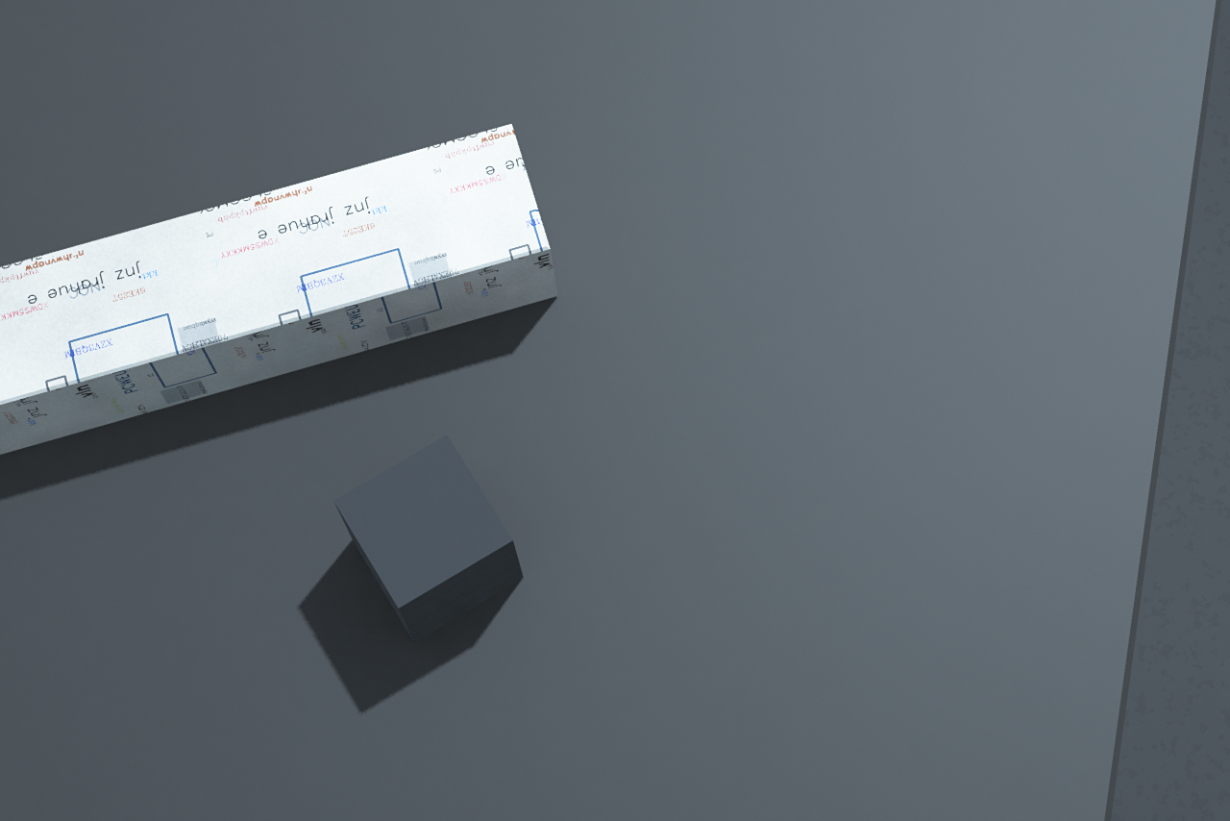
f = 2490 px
Point (321, 360) lies at roughly 74.5 cm from the camera.
The vector from point (528, 187) to point (1176, 350) has a length of 86.9 cm.
The estimated depth of point (409, 518) from the camera is 69.1 cm.
The distance separating point (409, 518) and point (321, 360) is roughly 7.6 cm.
